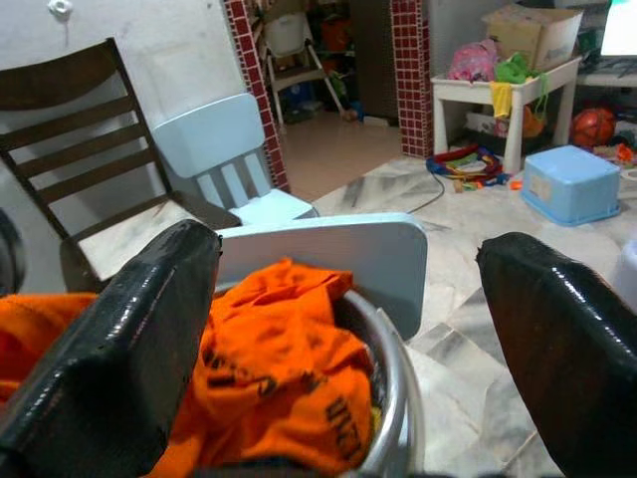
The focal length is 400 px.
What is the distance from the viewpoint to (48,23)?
1029 millimetres

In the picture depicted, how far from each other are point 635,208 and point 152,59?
5.566 ft

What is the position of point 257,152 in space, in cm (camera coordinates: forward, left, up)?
(142.6, 21.8, 29.6)

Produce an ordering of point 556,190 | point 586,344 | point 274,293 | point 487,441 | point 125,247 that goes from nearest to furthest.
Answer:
point 586,344, point 274,293, point 487,441, point 125,247, point 556,190

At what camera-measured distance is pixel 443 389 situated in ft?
3.254

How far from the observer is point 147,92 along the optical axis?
1.219m

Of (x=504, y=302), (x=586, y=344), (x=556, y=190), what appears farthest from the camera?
(x=556, y=190)

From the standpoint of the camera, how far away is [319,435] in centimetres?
28.4

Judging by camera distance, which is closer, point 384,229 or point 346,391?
point 346,391

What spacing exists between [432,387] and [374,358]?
0.678 metres

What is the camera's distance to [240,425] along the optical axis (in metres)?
0.280

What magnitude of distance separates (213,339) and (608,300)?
333mm

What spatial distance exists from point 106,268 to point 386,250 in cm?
73.1

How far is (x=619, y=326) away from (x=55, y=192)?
1.278 metres

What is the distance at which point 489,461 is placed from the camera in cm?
83.8

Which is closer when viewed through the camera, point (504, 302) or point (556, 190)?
point (504, 302)

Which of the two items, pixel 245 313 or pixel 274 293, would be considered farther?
pixel 274 293

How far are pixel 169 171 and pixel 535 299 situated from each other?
1339mm

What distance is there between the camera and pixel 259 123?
1392mm

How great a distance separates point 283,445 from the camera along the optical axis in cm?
27.5

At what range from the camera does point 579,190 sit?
1.349m

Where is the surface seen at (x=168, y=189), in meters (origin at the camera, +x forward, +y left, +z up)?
(1.243, 0.464, 0.144)

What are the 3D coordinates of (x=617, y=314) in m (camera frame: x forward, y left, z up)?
(0.064, -0.047, -0.012)
